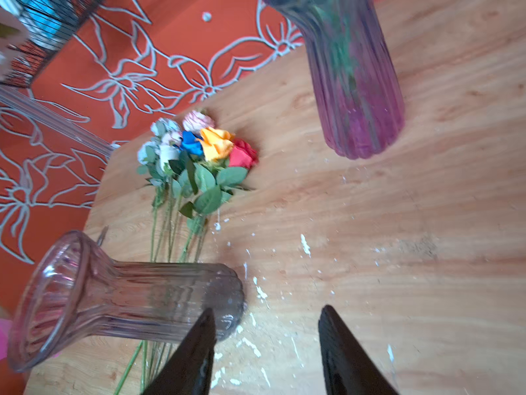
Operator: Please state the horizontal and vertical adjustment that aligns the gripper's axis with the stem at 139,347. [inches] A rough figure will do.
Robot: 9 in left; 13 in down
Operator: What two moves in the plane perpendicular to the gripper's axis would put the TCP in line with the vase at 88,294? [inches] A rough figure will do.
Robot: 5 in left; 2 in down
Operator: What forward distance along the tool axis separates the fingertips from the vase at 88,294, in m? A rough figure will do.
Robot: 0.06 m
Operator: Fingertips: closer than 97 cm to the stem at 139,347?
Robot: yes
